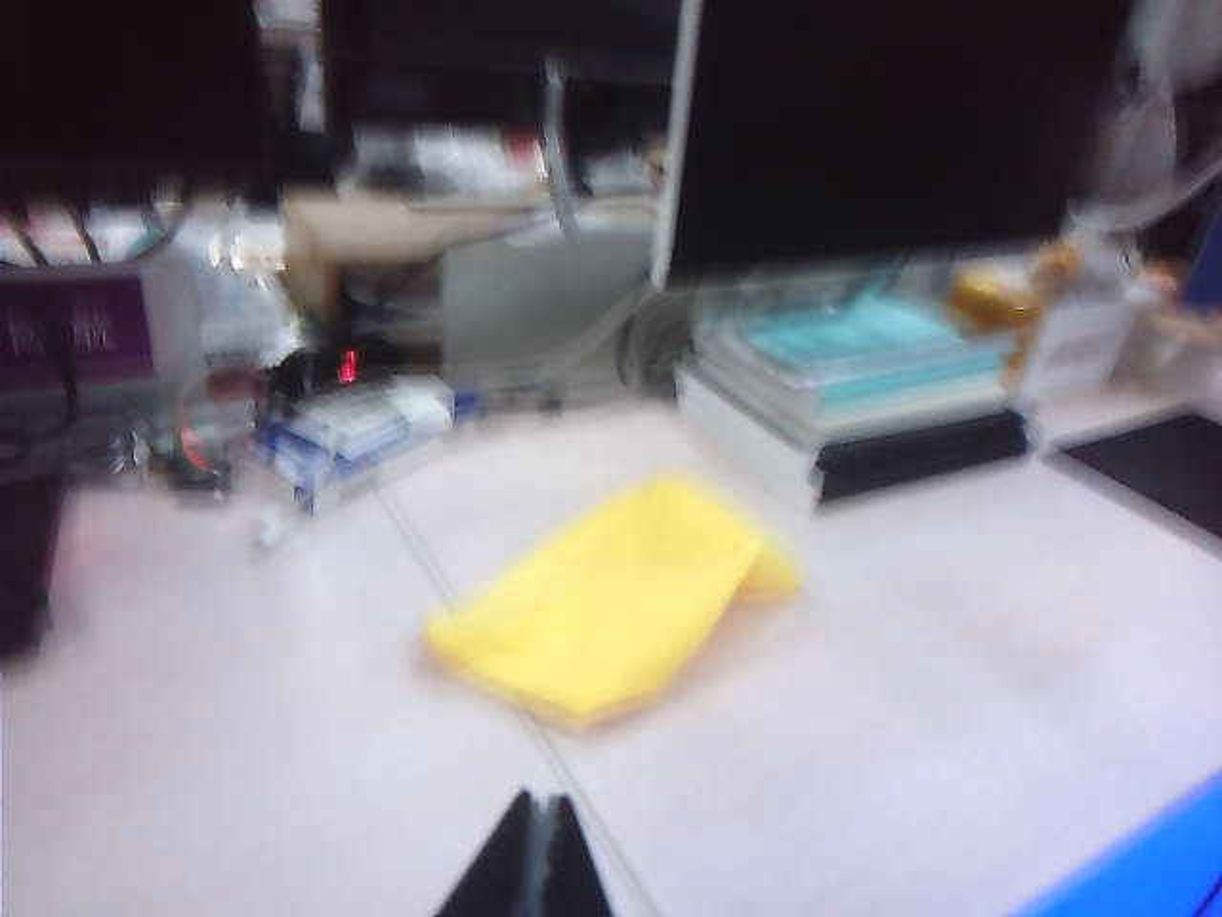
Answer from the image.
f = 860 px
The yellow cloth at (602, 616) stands 6.2cm high.
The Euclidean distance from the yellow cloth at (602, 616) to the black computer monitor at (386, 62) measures 59.5cm.
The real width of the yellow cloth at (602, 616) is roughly 19.4cm.
